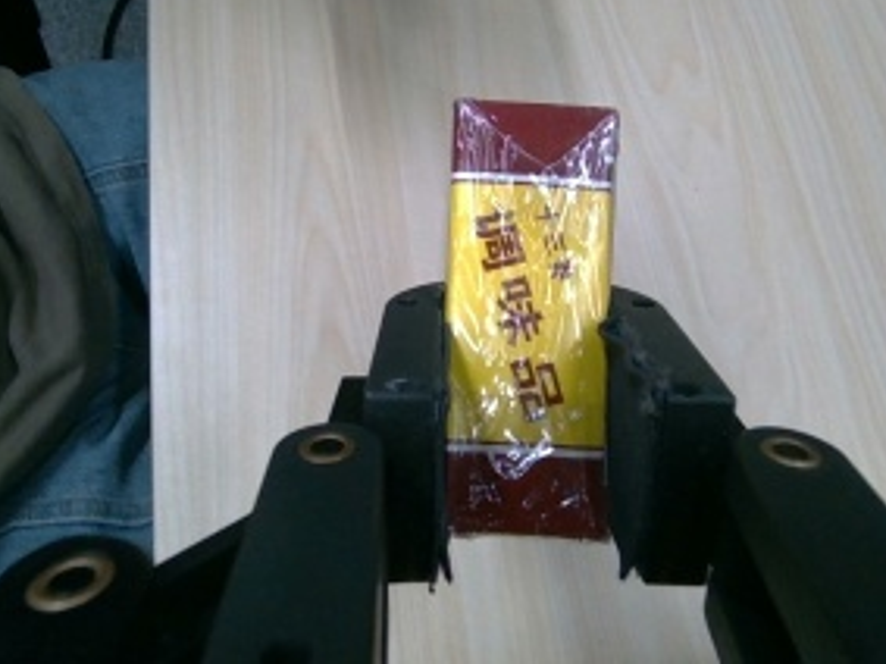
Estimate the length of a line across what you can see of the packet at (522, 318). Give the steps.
Actual span ≈ 2.1 cm
Opposite edges: (448, 317), (598, 321)
Apparent span = √((598 - 448)² + (321 - 317)²) = 150 px
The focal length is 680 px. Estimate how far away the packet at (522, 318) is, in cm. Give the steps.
Depth = focal length × actual span / apparent span = 680 × 2.1 / 150 = 9.5 cm
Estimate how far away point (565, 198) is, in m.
0.096
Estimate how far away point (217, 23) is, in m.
0.318
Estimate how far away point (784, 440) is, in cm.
7.0
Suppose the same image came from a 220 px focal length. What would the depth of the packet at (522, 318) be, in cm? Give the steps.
Depth = focal length × actual span / apparent span = 220 × 2.1 / 150 = 3.1 cm
